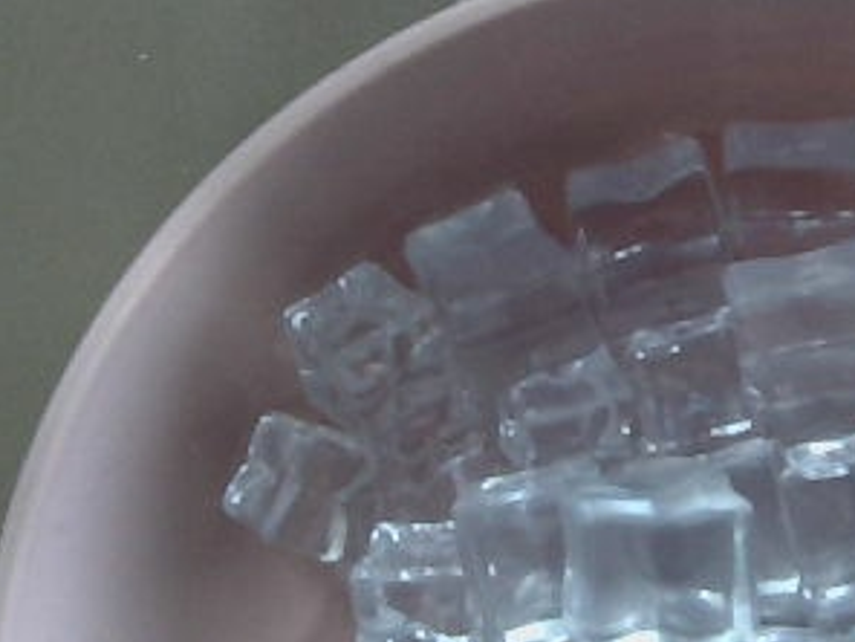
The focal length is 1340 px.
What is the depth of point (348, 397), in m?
0.211
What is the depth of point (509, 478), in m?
0.215
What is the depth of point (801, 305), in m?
0.207
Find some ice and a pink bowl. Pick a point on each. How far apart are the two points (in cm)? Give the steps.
Ice: at (298, 487), depth: about 21.4 cm
Pink bowl: at (140, 617), depth: about 19.7 cm
Gap in the image plane: about 2.6 cm
Depth gap = 21.4 - 19.7 = 1.7 cm
Total distance = sqrt(gap in the image plane^2 + depth gap^2) = sqrt(2.6^2 + 1.7^2) = 3.1 cm
